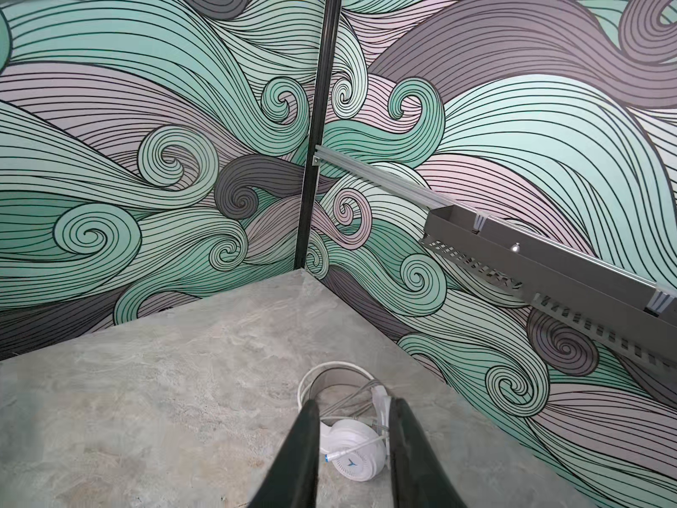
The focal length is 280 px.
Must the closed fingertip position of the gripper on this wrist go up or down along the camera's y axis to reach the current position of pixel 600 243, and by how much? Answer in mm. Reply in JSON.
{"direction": "up", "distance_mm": 66}

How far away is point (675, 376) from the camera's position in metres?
0.31

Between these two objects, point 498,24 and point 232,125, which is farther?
point 232,125

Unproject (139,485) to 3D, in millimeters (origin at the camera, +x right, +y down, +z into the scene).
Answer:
(-289, 316, 438)

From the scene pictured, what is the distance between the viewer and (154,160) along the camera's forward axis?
2.115 feet

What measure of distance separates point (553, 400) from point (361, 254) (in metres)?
0.55

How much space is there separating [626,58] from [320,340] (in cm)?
75.8

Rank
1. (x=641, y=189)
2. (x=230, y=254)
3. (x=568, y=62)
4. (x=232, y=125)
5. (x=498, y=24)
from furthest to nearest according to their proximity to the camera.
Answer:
(x=230, y=254) > (x=232, y=125) > (x=498, y=24) > (x=568, y=62) > (x=641, y=189)

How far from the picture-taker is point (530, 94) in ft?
1.60

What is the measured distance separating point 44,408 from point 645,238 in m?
1.00

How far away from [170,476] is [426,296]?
0.60 metres

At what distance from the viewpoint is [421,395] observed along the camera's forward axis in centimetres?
65.6

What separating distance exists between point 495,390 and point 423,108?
2.040ft

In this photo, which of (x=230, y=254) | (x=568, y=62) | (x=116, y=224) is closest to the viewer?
(x=568, y=62)

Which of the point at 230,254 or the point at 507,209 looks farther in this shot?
the point at 230,254

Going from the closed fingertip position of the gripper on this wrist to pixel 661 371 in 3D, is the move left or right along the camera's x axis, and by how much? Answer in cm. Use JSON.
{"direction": "right", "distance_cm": 38.1}

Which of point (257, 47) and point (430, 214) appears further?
point (257, 47)

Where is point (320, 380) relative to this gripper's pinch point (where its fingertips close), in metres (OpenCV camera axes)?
(-0.040, 0.206, 0.525)

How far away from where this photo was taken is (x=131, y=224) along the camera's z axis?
669 millimetres

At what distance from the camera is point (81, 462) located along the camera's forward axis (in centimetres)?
45.2

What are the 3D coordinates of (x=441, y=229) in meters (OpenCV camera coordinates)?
(0.183, -0.041, 0.492)

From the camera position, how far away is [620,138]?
415 mm

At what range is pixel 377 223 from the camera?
2.625ft

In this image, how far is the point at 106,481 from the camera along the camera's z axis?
1.438ft

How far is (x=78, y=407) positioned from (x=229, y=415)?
0.812 ft

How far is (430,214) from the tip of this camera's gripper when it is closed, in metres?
0.46

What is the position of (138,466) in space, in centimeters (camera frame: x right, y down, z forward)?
(-30.3, 30.3, 45.7)
